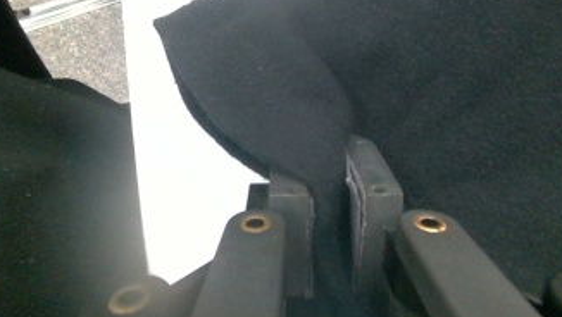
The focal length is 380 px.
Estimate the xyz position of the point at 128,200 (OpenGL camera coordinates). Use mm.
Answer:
(-82, -23, -205)

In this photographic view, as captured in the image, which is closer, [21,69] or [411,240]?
[411,240]

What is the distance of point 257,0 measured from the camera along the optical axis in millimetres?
136

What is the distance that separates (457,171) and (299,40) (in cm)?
6.8

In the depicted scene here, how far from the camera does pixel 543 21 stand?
5.00 inches

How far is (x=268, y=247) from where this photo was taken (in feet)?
0.218

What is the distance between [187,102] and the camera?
126mm

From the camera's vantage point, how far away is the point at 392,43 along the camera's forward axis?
0.131 metres

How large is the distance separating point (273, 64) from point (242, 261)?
7.5 cm

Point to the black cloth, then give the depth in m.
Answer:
(505, 81), 0.123 m

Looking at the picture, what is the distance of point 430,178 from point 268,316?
0.267ft

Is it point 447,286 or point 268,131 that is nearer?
point 447,286

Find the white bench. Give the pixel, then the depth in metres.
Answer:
[180, 193], 0.107 metres

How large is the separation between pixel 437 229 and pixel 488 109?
0.228 feet

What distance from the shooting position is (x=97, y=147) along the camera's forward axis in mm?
216

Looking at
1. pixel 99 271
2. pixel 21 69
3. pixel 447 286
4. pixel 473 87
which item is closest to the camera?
pixel 447 286

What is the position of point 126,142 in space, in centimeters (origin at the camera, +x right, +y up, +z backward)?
(-9.1, 1.0, -22.3)

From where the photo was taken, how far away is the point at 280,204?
0.081 metres

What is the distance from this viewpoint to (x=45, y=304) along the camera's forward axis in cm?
16.6
